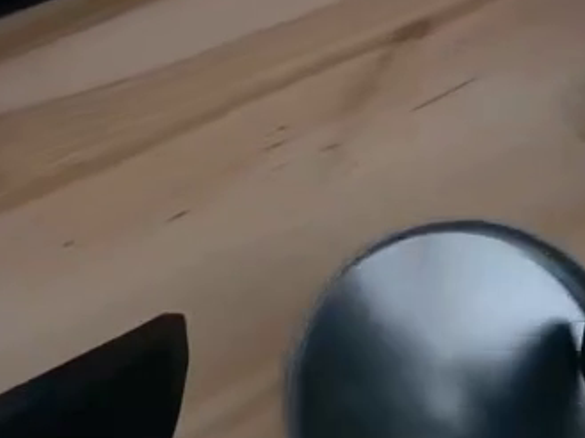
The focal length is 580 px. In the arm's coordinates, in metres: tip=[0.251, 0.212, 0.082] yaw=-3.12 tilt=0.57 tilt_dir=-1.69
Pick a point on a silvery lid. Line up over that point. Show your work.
Silvery lid: pixel (457, 376)
Where the gripper would land: (398, 349)
Gap right in the picture ≈ 0.011 m
Gap up in the picture ≈ -0.005 m
Picture right, in the arm's axes = (cos(yaw), sin(yaw)) = (cos(-3.12), sin(-3.12)) = (-1.000, -0.022)
Picture up, in the arm's axes = (-sin(yaw), cos(yaw)) = (0.022, -1.000)
Move = gap right × picture right + gap up × picture up = 0.011 × (-1.000, -0.022) + (-0.005) × (0.022, -1.000) = (-0.011, 0.005) m
New position = tip + move = (0.251, 0.212) + (-0.011, 0.005) = (0.240, 0.217) m
Distance to move = √((-0.011)² + 0.005²) = 0.012 m
Lined up before the move (within 0.02 m)? 0.012 < 0.02, so yes
